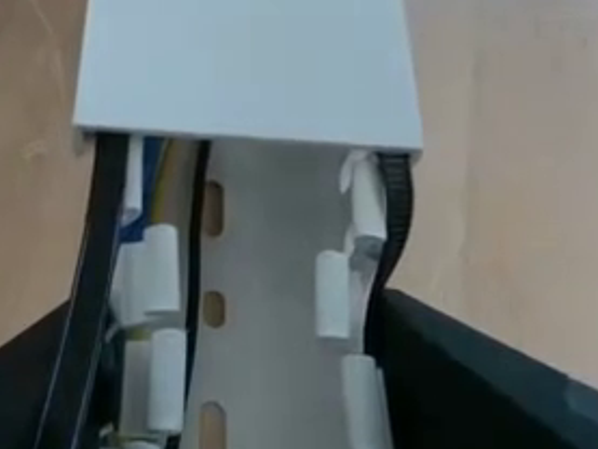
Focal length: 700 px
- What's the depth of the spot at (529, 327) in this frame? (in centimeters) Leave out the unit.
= 16.8
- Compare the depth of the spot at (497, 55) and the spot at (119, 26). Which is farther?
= spot at (497, 55)
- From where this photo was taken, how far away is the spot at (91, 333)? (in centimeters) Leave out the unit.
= 8.2
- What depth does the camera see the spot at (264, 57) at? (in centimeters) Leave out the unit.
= 10.5
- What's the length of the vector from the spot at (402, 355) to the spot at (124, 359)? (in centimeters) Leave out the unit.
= 3.5
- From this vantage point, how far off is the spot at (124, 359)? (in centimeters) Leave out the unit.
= 9.0
